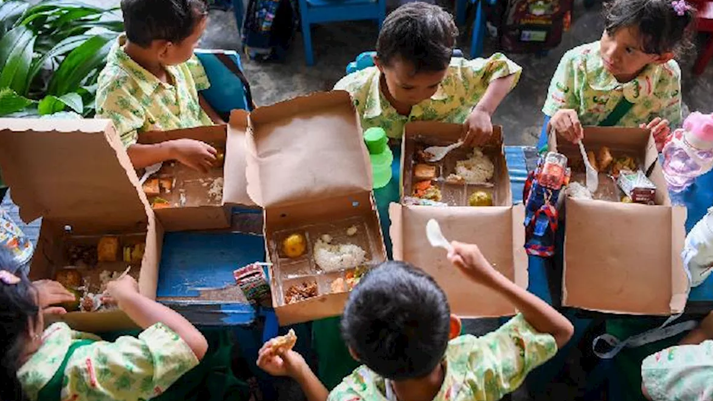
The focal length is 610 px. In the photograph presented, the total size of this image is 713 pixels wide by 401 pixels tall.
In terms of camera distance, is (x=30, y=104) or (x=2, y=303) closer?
(x=2, y=303)

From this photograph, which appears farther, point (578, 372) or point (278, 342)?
point (578, 372)

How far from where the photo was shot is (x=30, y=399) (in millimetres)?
1312

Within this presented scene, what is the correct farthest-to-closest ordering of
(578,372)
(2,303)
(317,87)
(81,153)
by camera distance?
(317,87), (578,372), (81,153), (2,303)

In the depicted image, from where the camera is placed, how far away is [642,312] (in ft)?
5.17

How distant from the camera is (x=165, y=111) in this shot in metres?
2.05

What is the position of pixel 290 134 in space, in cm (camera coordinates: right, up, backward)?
(-19, 19, -178)

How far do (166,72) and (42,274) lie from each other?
30.8 inches

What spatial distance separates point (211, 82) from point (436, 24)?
0.91m

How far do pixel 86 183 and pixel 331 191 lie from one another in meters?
0.68

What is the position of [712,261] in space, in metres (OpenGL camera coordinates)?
(0.93, -0.16, -1.61)

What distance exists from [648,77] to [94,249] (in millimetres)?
1874

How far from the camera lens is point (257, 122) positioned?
1817 mm

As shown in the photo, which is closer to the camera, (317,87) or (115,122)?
(115,122)

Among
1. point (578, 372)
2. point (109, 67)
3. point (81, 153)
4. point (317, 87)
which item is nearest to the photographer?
point (81, 153)

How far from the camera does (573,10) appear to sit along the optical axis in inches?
151

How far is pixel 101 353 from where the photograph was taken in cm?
137

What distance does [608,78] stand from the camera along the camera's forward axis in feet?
6.80

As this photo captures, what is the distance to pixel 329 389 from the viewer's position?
5.70 ft

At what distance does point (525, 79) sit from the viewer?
138 inches

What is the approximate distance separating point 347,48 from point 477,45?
780 mm

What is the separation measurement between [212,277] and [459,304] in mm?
701

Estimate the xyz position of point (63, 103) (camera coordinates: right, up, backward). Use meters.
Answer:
(-1.21, 0.40, -2.52)
